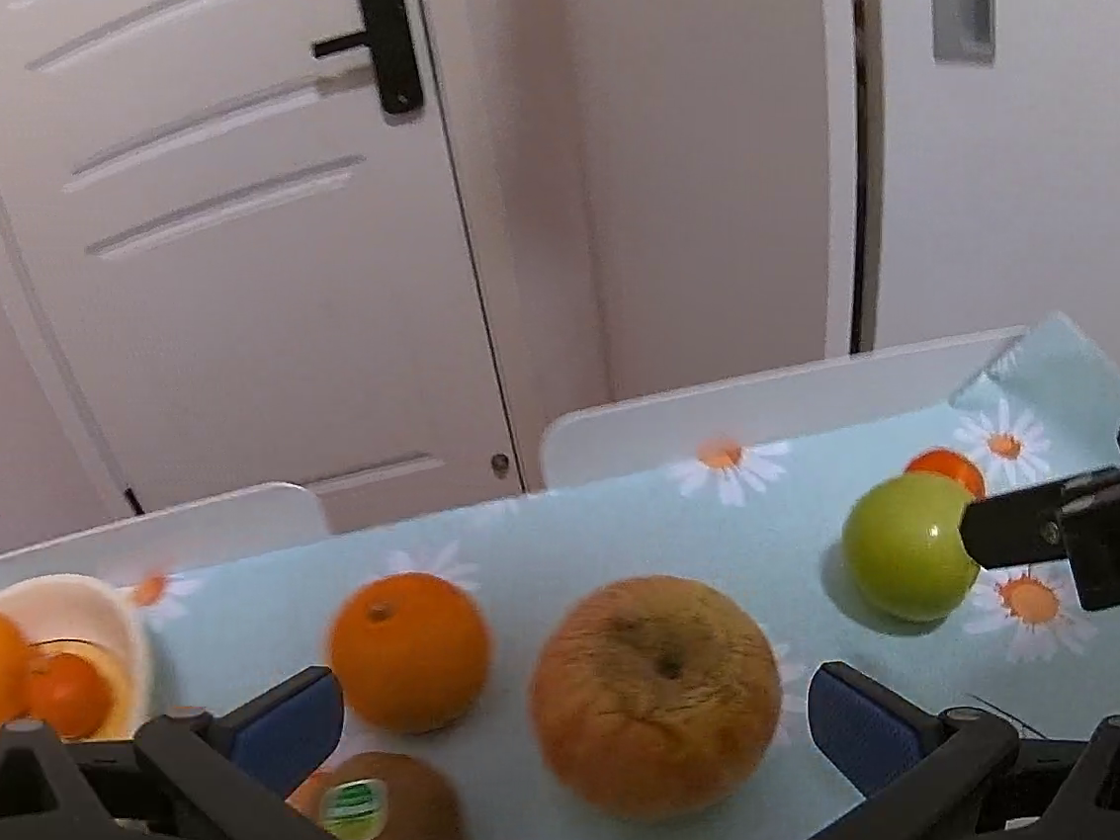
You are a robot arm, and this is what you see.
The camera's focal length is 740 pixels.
<question>What's the actual width across the large brown-russet apple seen at (653, 688)? Round it.</question>
<answer>Probably around 7cm.</answer>
